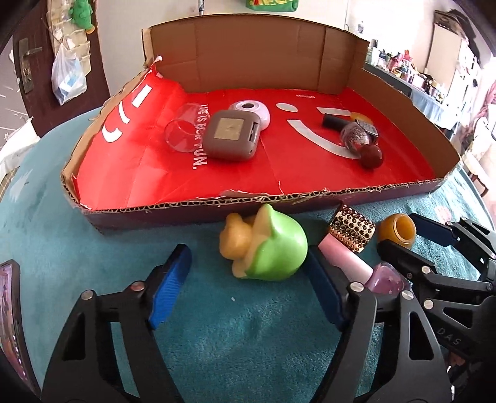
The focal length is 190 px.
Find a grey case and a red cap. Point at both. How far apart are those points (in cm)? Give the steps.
Grey case: pixel (232, 135), depth ≈ 15.7 cm
Red cap: pixel (372, 156), depth ≈ 16.2 cm
Offset in the image plane ≈ 14.1 cm
Depth offset = 16.2 - 15.7 = 0.5 cm
Distance = sqrt(offset in the image plane^2 + depth offset^2) = sqrt(14.1^2 + 0.5^2) = 14.1 cm
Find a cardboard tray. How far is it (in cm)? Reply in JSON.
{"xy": [217, 208], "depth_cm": 9.6}
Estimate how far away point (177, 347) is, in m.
0.079
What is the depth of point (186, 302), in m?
0.097
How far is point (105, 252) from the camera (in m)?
0.111
